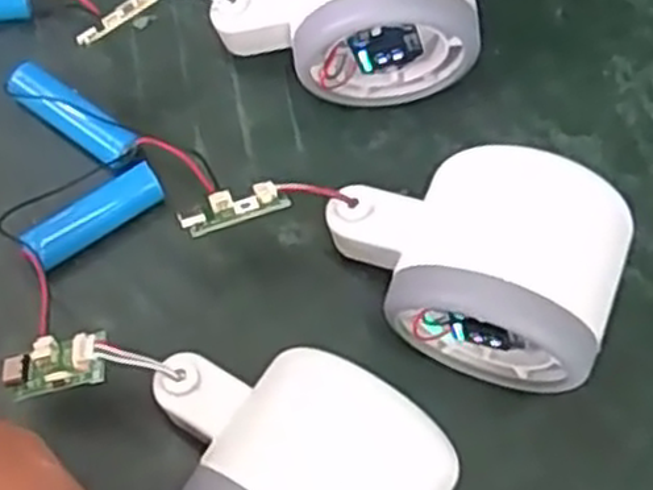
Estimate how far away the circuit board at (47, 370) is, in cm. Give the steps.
Edge pixels: (1, 380), (105, 360)
True size ≈ 3.0 cm
Size in the image = √((105 − 1)² + (380 − 360)²) = 106 px
Focal length ≈ 940 px
Depth = focal length × true size ÷ size in the image = 940 × 3.0 ÷ 106 = 26.6 cm
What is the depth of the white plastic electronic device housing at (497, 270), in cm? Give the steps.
Edge pixels: (325, 222), (632, 222)
True size ≈ 9.2 cm
Size in the image = 632 − 325 = 307 px
Depth = focal length × true size ÷ size in the image = 940 × 9.2 ÷ 307 = 28.2 cm
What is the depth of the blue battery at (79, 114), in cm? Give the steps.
Edge pixels: (11, 72), (128, 157)
True size ≈ 4.9 cm
Size in the image = √((128 − 11)² + (157 − 72)²) = 145 px
Depth = focal length × true size ÷ size in the image = 940 × 4.9 ÷ 145 = 31.8 cm
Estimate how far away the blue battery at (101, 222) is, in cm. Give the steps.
Edge pixels: (33, 254), (158, 177)
True size ≈ 4.9 cm
Size in the image = √((158 − 33)² + (254 − 177)²) = 147 px
Depth = focal length × true size ÷ size in the image = 940 × 4.9 ÷ 147 = 31.3 cm
